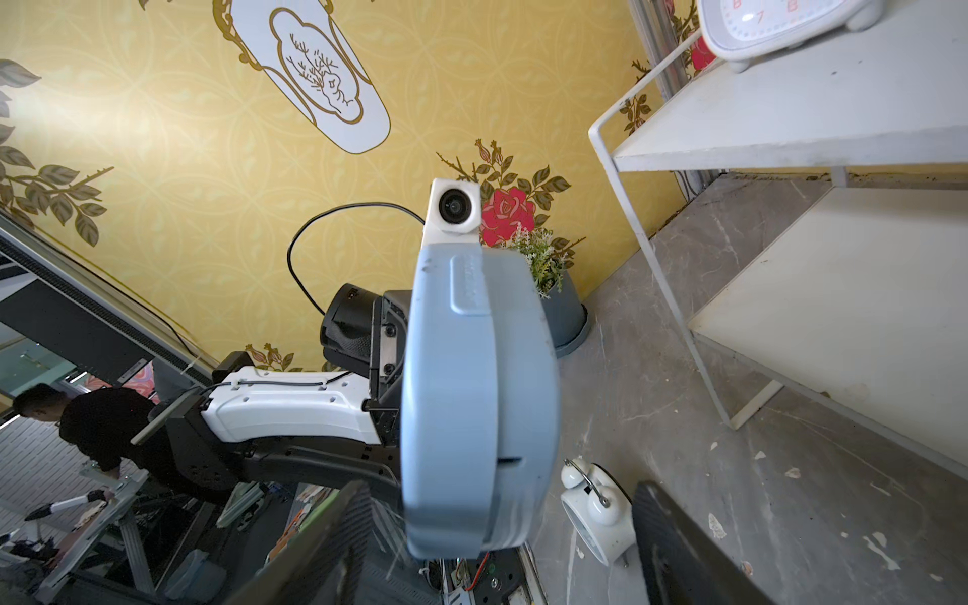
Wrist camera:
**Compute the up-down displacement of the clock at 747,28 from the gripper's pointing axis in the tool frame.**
up: 5.3 inches

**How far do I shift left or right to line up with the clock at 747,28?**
right: 5.7 inches

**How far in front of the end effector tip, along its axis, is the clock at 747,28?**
7.2 inches

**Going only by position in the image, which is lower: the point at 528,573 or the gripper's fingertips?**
the point at 528,573

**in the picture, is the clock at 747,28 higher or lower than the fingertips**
higher

